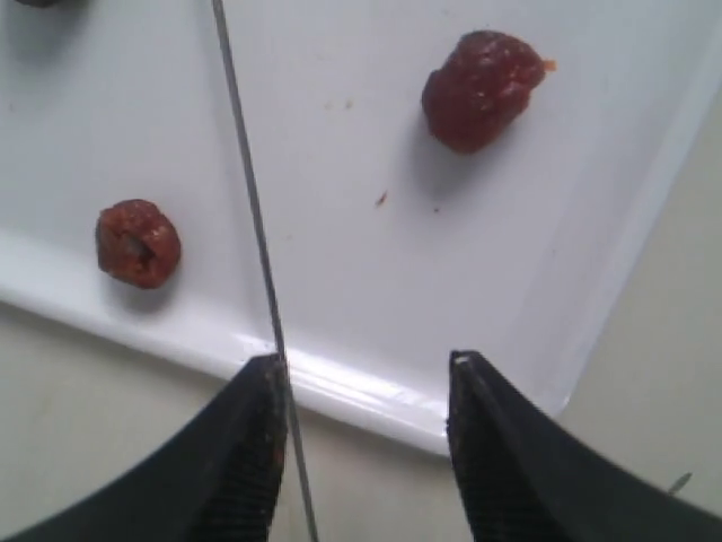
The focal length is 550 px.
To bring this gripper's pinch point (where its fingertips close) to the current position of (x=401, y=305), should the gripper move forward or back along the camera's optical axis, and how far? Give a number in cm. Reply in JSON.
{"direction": "forward", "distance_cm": 4.4}

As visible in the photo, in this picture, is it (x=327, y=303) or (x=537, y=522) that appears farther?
(x=327, y=303)

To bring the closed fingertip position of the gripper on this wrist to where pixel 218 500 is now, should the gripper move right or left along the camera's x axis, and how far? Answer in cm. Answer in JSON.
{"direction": "left", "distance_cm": 1.9}

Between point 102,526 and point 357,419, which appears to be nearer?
point 102,526

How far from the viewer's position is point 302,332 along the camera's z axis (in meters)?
0.170

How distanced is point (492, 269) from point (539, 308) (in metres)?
0.018

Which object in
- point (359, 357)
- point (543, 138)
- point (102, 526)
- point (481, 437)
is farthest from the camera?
point (359, 357)

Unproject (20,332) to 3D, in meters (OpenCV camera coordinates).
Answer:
(-0.110, 0.028, 0.182)

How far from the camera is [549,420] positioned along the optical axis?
8.8cm

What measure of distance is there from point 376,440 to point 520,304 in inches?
2.48

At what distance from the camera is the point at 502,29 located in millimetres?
143

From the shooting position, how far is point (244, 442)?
86mm

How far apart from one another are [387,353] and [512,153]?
0.226ft

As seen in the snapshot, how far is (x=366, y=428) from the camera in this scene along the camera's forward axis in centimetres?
17.4

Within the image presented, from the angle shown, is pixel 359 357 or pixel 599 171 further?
pixel 359 357

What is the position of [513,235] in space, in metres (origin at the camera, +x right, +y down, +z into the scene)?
(0.043, -0.003, 0.155)

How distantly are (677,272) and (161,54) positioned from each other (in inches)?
6.04

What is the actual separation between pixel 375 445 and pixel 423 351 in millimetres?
36

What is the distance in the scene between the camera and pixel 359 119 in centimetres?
15.2

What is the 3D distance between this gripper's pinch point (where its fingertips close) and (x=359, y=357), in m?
0.050

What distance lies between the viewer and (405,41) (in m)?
0.146

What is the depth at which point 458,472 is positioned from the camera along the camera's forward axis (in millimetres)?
108

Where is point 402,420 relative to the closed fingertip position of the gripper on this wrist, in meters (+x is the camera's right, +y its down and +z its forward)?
(0.012, 0.022, 0.051)

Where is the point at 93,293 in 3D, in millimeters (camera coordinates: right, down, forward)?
(-83, 15, 174)

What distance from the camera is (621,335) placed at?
0.519ft

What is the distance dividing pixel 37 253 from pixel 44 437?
0.065m

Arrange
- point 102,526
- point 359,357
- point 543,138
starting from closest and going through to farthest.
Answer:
point 102,526, point 543,138, point 359,357
